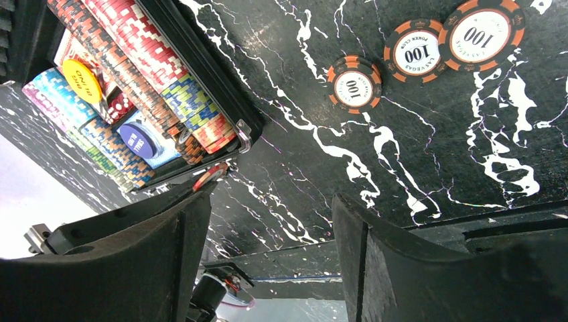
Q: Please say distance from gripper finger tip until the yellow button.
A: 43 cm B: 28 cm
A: B
